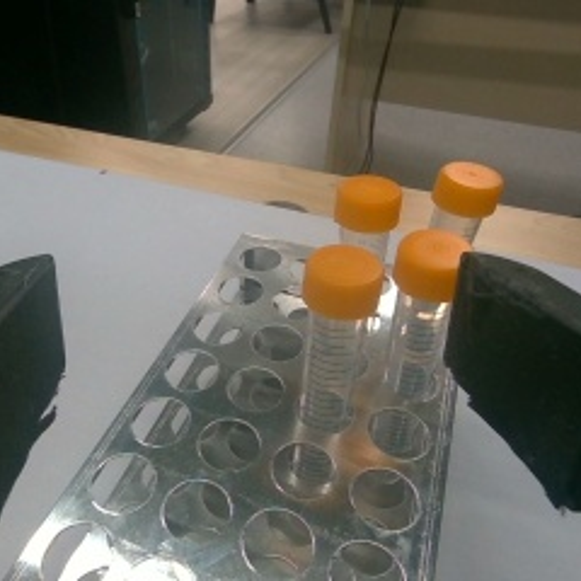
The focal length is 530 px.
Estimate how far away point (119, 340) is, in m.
0.299
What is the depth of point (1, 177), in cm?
45.0
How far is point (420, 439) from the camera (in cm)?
16.2
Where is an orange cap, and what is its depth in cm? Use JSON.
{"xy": [344, 272], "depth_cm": 13.7}
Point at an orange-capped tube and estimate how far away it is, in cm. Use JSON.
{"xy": [427, 267], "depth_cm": 14.1}
